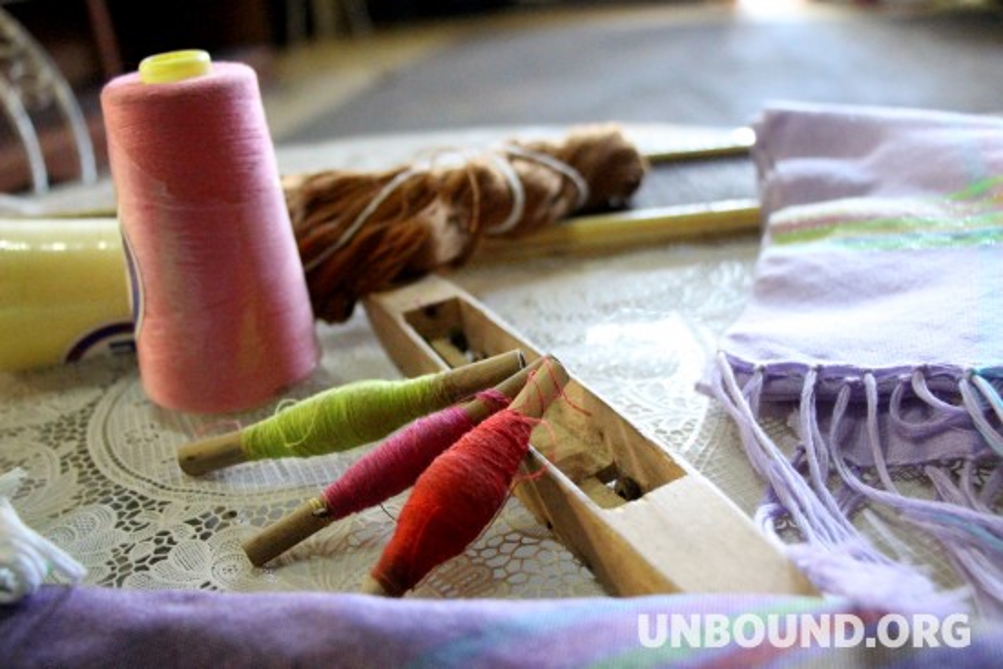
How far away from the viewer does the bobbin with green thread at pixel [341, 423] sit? 21.7 inches.
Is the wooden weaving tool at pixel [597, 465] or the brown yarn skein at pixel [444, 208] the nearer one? The wooden weaving tool.
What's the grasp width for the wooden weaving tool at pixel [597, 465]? 1.9 inches.
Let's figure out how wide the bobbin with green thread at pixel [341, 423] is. 1.0 inches.
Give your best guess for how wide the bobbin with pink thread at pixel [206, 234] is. 2.9 inches.
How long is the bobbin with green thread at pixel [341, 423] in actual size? 5.9 inches.
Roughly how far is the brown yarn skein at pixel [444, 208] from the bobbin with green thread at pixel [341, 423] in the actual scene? 8.4 inches.
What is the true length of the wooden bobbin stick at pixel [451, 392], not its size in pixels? 6.0 inches.
